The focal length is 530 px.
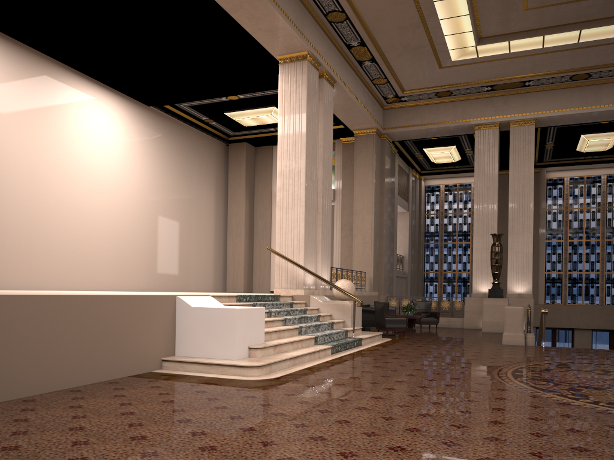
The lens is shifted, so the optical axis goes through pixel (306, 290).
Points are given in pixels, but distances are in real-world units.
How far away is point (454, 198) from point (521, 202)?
8044mm

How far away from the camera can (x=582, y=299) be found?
21.9m

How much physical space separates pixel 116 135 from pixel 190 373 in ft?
32.5

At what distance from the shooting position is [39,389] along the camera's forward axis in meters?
5.13

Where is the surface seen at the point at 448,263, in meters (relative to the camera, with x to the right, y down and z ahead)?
(6.40, -1.24, 23.96)

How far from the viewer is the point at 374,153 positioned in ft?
55.8

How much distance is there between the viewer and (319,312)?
11509 mm

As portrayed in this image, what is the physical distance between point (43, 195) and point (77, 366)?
7982mm

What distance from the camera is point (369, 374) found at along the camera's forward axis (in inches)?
267

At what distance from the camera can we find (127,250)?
47.9 ft

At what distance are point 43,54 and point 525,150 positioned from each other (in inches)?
521

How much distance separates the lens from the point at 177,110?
52.7ft

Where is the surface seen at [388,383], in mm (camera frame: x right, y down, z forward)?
(941, 1072, 6121)

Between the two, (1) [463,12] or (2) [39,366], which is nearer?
(2) [39,366]

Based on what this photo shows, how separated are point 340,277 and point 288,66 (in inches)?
219

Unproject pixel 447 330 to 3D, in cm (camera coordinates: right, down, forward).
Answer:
(408, 115, 1532)

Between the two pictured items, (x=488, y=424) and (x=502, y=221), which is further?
(x=502, y=221)

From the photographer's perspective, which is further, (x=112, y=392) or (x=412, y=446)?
(x=112, y=392)

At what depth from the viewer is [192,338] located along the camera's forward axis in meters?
7.01

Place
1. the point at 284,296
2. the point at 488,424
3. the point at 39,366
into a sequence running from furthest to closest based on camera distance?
1. the point at 284,296
2. the point at 39,366
3. the point at 488,424

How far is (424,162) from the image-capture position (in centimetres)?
2182

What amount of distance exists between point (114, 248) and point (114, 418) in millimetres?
10791

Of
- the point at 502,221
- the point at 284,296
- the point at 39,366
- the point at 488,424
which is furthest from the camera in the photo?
the point at 502,221
